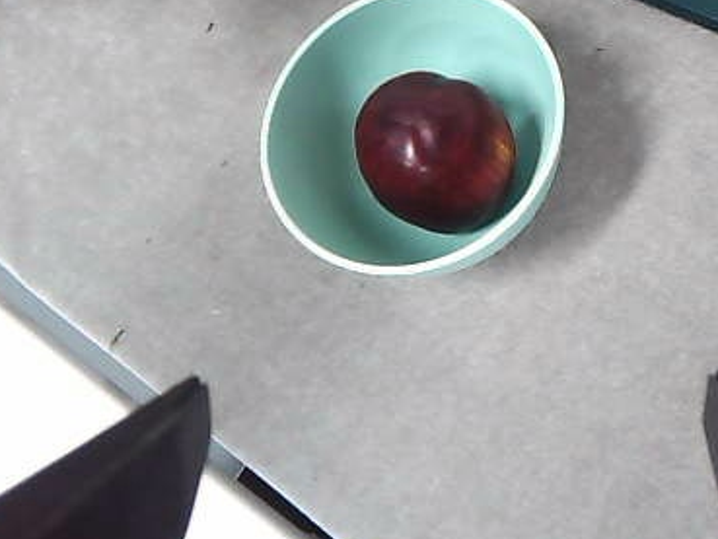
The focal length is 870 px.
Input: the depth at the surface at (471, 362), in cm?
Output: 35.0 cm.
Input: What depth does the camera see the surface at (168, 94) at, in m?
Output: 0.443 m.
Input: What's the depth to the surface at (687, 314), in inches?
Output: 12.7 in.
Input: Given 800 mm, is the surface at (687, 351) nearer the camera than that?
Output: Yes.
